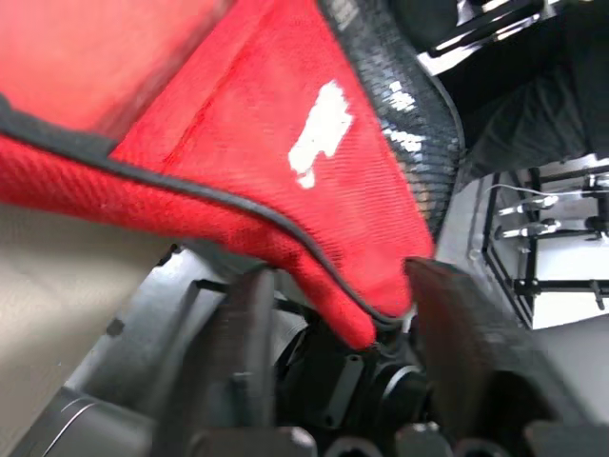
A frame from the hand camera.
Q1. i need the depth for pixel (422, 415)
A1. roughly 0.194 metres

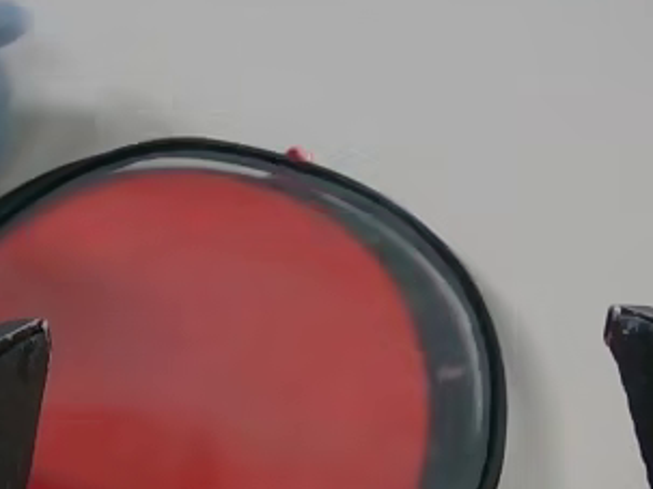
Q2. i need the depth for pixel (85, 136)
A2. roughly 0.327 metres

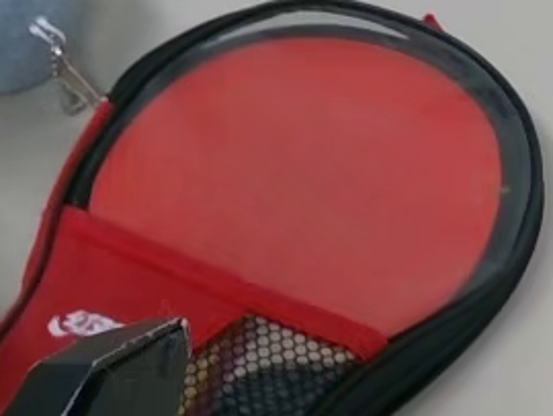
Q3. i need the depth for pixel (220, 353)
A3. roughly 0.254 metres

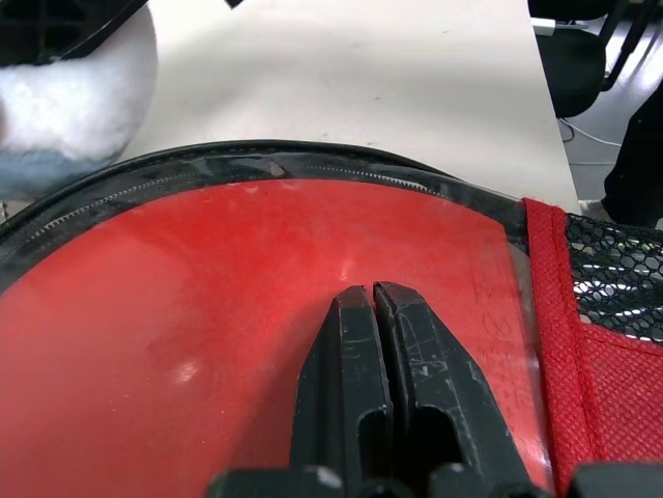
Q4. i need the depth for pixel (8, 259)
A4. roughly 0.118 metres

